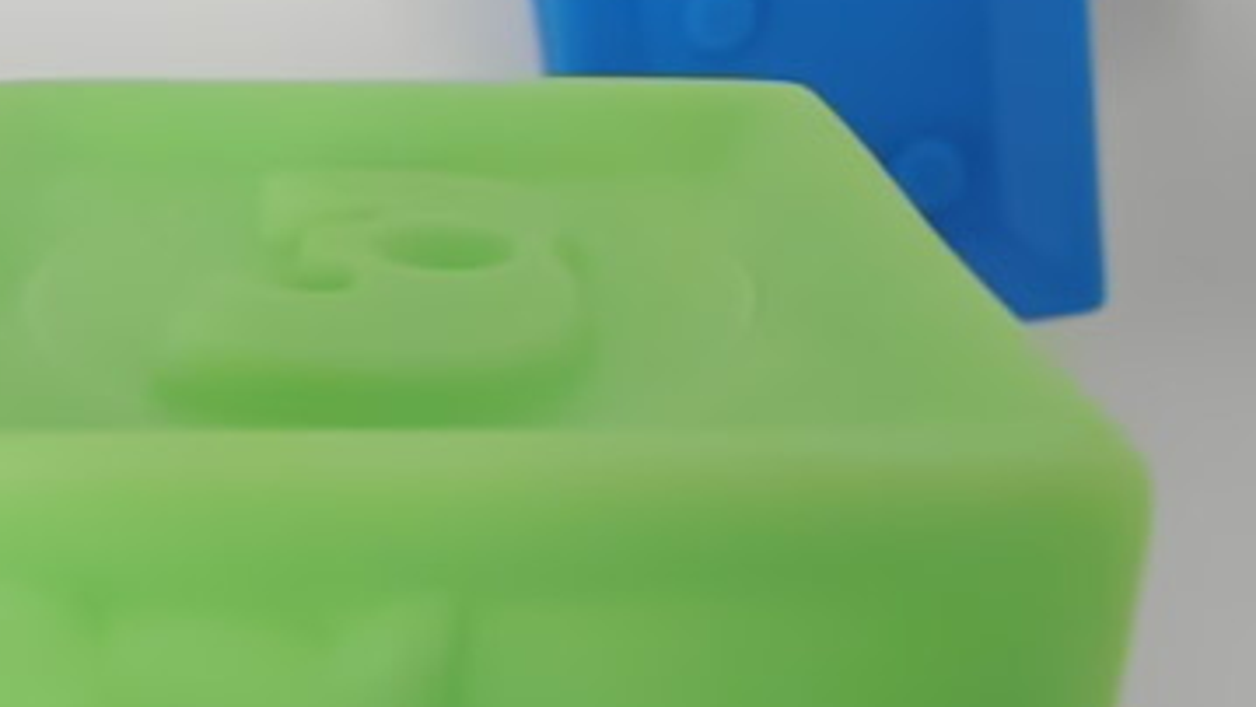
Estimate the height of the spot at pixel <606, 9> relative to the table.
About 49 mm.
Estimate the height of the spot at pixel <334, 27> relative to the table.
About 0 mm.
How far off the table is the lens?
About 227 mm.
